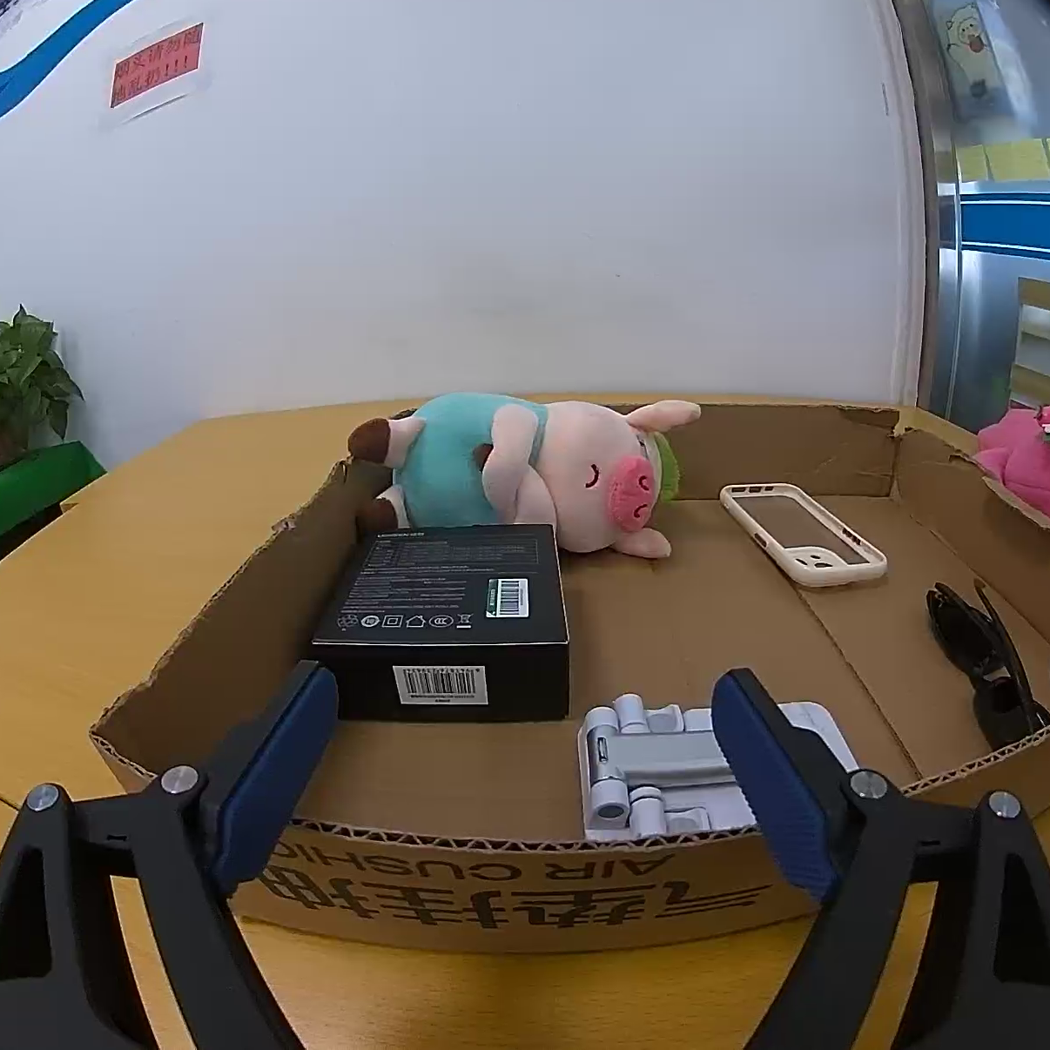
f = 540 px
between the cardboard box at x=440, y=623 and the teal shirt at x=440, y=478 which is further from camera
The teal shirt.
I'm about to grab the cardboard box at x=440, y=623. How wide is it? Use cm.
Around 9.8 cm.
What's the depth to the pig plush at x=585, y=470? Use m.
Around 0.296 m.
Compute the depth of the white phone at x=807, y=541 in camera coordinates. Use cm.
Around 33.5 cm.
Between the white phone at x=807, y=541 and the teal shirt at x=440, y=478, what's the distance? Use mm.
Around 250 mm.
